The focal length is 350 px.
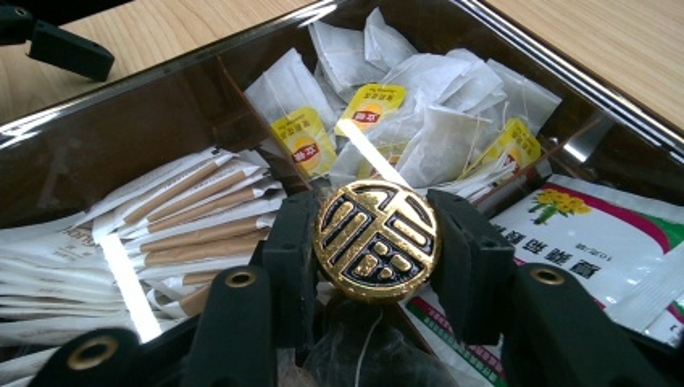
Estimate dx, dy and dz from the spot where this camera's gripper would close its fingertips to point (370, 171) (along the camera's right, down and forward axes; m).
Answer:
(0.003, -0.015, 0.031)

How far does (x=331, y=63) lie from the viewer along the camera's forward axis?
0.567ft

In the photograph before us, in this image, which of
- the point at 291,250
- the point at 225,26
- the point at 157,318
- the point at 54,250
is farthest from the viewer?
the point at 225,26

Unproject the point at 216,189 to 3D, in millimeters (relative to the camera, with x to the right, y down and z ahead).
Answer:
(-53, -2, 150)

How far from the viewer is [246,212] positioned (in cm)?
13.8

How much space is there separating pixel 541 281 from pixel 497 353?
0.056 metres

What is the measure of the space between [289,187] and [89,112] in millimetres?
90

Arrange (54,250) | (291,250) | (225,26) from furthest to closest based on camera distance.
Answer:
1. (225,26)
2. (54,250)
3. (291,250)

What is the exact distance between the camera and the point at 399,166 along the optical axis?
0.476 ft

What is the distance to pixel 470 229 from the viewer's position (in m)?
0.077

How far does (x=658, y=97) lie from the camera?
0.226 m

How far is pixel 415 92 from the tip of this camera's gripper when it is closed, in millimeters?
67

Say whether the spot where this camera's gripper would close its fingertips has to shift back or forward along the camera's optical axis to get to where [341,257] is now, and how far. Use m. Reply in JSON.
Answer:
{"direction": "back", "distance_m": 0.027}

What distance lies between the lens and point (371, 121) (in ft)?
0.507

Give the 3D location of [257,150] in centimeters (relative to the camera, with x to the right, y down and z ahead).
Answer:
(-4.5, -2.3, 18.6)

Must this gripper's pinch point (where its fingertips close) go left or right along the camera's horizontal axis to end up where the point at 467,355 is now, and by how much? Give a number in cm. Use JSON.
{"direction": "right", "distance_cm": 3.3}

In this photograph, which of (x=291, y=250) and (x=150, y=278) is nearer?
(x=291, y=250)

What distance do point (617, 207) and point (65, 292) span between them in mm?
210

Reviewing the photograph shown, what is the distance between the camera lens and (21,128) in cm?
13.5

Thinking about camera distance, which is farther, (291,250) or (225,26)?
(225,26)

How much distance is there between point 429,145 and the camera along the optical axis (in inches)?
5.82

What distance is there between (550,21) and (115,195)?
31.4cm

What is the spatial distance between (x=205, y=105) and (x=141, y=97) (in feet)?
0.099

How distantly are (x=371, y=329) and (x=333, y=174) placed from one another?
0.200 ft

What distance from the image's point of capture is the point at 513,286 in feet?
0.226

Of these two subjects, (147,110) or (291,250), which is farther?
(147,110)

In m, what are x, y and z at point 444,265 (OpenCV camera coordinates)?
(0.025, 0.017, 0.085)
